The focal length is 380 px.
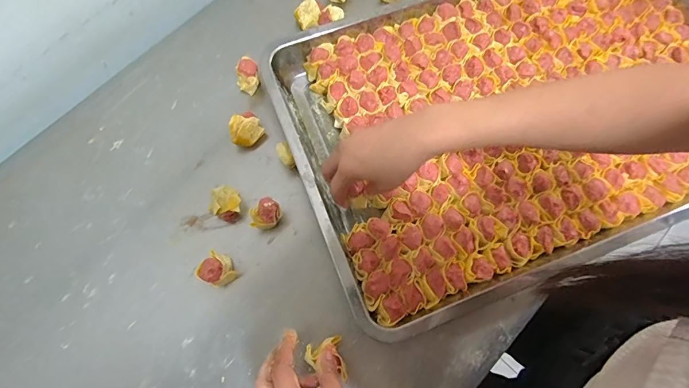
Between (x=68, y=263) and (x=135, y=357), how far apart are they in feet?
0.480

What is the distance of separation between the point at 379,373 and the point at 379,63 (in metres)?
0.377

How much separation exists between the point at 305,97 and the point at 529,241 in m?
0.334

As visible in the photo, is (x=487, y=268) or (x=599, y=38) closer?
(x=487, y=268)

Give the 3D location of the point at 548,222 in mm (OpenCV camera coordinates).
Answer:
(238, 34, 448)

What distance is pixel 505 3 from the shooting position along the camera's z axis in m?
0.532

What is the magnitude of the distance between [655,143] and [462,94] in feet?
0.786

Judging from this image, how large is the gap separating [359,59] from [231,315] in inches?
14.03

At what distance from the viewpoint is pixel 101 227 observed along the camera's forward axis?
482 mm

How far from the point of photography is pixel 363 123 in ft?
1.562

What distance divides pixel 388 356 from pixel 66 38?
1.858ft

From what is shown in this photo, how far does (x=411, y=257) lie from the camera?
0.432 metres

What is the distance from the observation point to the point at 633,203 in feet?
1.500

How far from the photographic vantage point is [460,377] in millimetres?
430

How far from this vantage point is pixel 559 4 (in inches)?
20.92

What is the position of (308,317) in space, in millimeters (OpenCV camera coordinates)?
(-43, 147, 455)

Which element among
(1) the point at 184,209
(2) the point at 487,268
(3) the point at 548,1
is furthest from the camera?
(3) the point at 548,1

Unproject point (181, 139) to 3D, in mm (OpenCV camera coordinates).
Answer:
(-217, -73, 509)

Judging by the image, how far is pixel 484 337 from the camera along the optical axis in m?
0.446

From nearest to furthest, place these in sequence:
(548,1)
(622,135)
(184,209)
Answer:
(622,135) → (184,209) → (548,1)

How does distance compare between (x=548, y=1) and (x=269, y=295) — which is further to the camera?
(x=548, y=1)

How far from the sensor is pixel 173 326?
44.2 centimetres

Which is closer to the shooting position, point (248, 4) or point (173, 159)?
point (173, 159)
